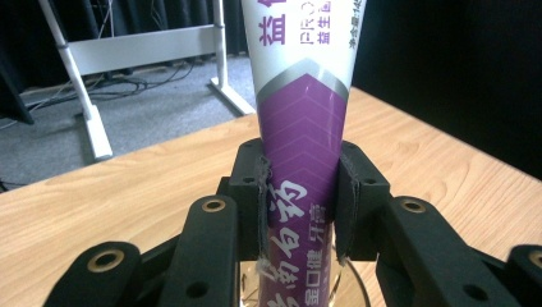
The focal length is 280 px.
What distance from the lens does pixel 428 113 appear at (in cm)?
121.0

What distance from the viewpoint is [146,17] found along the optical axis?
1.65 m

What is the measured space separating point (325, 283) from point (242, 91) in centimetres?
174.5

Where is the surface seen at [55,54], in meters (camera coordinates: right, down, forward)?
(-1.221, -0.564, 1.559)

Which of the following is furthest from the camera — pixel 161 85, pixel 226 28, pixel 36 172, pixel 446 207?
pixel 226 28

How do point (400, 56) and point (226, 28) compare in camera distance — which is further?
point (226, 28)

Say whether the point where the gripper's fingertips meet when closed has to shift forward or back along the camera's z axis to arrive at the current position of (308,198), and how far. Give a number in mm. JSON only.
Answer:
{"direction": "back", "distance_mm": 25}

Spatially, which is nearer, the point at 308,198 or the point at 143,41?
the point at 308,198

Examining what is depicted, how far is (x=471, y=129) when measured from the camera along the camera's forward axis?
108.7cm

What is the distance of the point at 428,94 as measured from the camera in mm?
1186

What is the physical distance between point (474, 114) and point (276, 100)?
1260 mm

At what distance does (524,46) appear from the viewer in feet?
2.90

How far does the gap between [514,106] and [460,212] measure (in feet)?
3.08

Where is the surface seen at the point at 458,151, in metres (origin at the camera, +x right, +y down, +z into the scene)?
(0.259, -0.003, 0.381)

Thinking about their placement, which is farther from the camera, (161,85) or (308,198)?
(161,85)

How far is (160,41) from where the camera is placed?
1396 mm

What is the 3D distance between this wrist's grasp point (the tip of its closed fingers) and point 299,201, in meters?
0.03

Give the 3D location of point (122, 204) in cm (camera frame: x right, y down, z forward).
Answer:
(-15.2, 5.1, 28.1)

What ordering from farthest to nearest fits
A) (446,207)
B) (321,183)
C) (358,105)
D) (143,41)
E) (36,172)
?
(143,41)
(36,172)
(358,105)
(446,207)
(321,183)

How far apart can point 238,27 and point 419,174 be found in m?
2.07

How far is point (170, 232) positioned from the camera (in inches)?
10.18

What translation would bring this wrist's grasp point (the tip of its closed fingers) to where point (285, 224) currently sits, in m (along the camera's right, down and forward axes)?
(-0.005, 0.016, -0.023)

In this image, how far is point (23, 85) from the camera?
157.4cm

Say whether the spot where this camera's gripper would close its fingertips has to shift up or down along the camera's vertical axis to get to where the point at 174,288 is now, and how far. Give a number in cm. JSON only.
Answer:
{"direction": "down", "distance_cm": 1.7}

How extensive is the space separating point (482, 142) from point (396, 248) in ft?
4.18

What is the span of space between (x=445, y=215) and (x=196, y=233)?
12.12 inches

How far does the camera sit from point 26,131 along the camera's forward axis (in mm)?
1347
